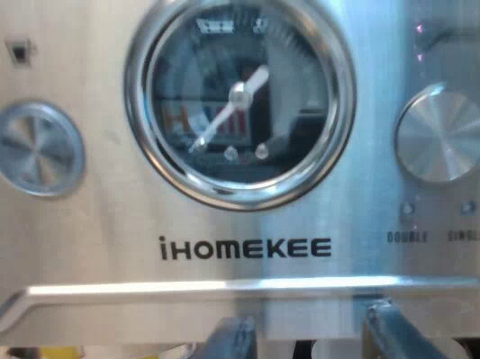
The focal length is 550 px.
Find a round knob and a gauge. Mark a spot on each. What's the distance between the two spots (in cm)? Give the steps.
Round knob: at (441, 135), depth ≈ 11.7 cm
Gauge: at (239, 99), depth ≈ 11.9 cm
Difference across the image ≈ 4.4 cm
Depth difference = 11.9 − 11.7 = 0.2 cm
Straight-line distance = √(difference across the image² + depth difference²) = √(4.4² + 0.2²) = 4.4 cm
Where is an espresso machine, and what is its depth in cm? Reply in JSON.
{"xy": [90, 261], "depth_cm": 12.8}
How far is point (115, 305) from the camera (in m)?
0.132
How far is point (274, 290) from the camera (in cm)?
12.9
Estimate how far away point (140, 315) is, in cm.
13.2
